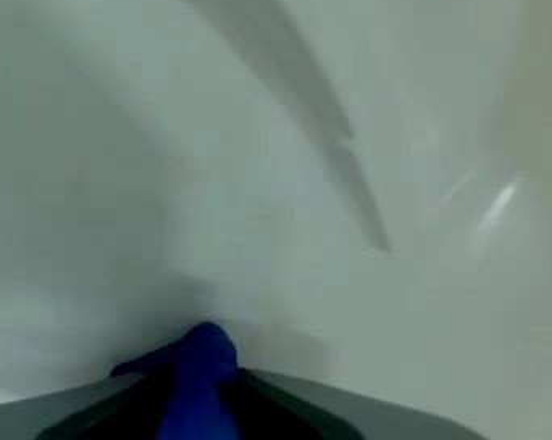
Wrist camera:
From the viewpoint of this photo, the spot at pixel (89,405) is 4.3 centimeters away.
Along the camera's viewing axis, the spot at pixel (275,397) is 6.8 centimeters out.
From where the picture was taken, the spot at pixel (326,423) is about 5.5 centimeters away.
In camera coordinates, the spot at pixel (268,355) has a depth of 9.8 centimeters.
The spot at pixel (141,377) has a depth from the camera of 6.8 centimeters.
A straight line from the spot at pixel (275,397) to the spot at pixel (133,363) would be 5.6 centimeters long.
